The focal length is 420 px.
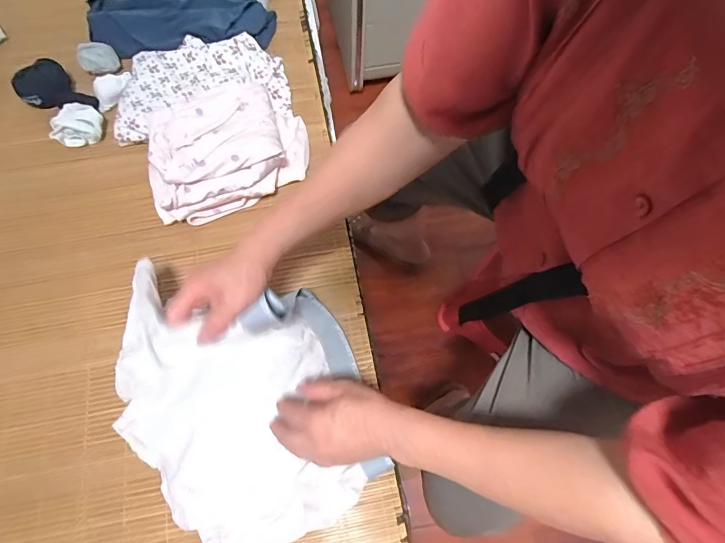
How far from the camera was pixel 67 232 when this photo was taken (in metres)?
0.607

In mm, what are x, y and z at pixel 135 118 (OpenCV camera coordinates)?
(-352, -236, 634)

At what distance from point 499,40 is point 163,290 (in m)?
0.501

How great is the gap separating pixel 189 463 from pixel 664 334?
0.480 meters

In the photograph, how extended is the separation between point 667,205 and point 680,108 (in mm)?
53

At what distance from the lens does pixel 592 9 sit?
22.6cm

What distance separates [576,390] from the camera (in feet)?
1.437

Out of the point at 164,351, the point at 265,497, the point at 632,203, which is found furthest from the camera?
the point at 164,351

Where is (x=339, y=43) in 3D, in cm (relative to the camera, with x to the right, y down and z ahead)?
(-7.7, -73.3, 133.8)

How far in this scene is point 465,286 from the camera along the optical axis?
0.841 m

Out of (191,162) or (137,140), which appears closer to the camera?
(191,162)

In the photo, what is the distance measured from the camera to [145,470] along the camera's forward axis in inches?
19.53

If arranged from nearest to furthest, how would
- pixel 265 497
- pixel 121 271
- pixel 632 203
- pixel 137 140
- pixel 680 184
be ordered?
pixel 680 184, pixel 632 203, pixel 265 497, pixel 121 271, pixel 137 140

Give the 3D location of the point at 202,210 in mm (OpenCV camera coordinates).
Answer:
(-235, -88, 602)

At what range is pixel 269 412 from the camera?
0.507 m

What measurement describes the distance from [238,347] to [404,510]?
0.278m

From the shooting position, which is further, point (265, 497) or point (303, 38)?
point (303, 38)

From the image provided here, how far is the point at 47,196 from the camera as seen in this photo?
623 mm

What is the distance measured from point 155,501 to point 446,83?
0.543 metres

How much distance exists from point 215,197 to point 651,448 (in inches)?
21.69

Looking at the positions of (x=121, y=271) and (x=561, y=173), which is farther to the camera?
(x=121, y=271)

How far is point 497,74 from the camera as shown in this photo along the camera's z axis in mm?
319

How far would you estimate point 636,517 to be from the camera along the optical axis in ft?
0.889
